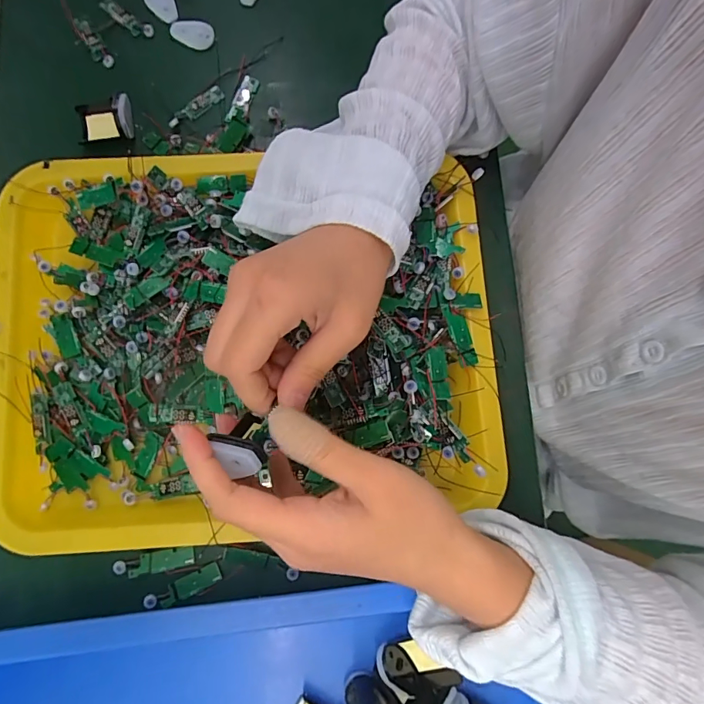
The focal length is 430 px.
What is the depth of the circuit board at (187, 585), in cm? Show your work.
Edges: (143, 607), (221, 570)
Physical size ≈ 5.7 cm
Size in the image = √((221 − 143)² + (607 − 570)²) = 86 px
Distance from the camera = focal length × physical size / size in the image = 430 × 5.7 / 86 = 28.5 cm
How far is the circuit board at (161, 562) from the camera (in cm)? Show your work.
Edges: (127, 570), (195, 560)
Physical size ≈ 4.7 cm
Size in the image = √((195 − 127)² + (570 − 560)²) = 69 px
Distance from the camera = focal length × physical size / size in the image = 430 × 4.7 / 69 = 29.3 cm
